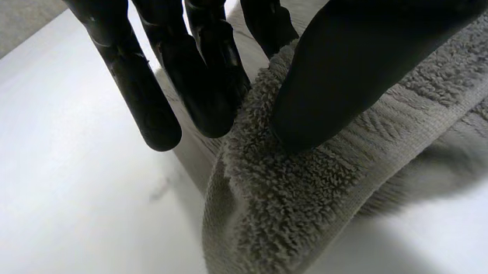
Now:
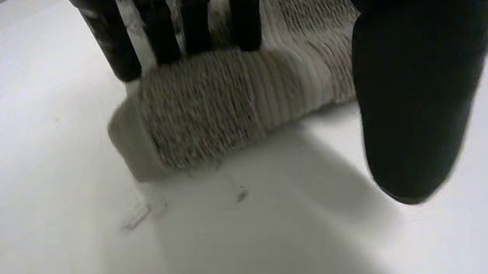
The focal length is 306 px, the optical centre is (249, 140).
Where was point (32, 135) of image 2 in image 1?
[65, 149]
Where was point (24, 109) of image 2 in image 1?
[54, 131]
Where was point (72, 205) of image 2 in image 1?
[109, 192]
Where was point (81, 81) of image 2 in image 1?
[97, 99]
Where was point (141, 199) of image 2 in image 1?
[161, 176]
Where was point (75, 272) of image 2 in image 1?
[120, 236]
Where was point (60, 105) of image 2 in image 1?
[83, 122]
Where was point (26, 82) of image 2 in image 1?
[51, 110]
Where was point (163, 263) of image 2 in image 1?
[185, 216]
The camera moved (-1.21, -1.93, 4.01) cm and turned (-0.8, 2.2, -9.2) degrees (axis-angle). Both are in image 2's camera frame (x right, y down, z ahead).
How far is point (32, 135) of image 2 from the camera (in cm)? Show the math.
In image 1: (65, 149)
Lens distortion: small
With the camera's turn undone = (65, 149) rotated by (0.8, -2.2, 9.2) degrees = (50, 114)
Disparity in y = 114 - 135 = -21 px
Pixels from centre = 114 - 140 = -26 px
Depth = (focal length * move down - pixels from centre * move ahead) / disparity = (306 * (-1.93) - (-26) * 4.01) / (-21) = (-590.58 - (-104.26)) / (-21) = -486.32 / (-21) = 23.2 cm
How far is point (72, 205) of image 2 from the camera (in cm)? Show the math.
In image 1: (109, 192)
Lens distortion: small
With the camera's turn undone = (109, 192) rotated by (0.8, -2.2, 9.2) degrees = (88, 164)
Disparity in y = 164 - 205 = -41 px
Pixels from centre = 164 - 140 = 24 px
Depth = (focal length * move down - pixels from centre * move ahead) / disparity = (306 * (-1.93) - 24 * 4.01) / (-41) = (-590.58 - 96.24) / (-41) = -686.82 / (-41) = 16.8 cm
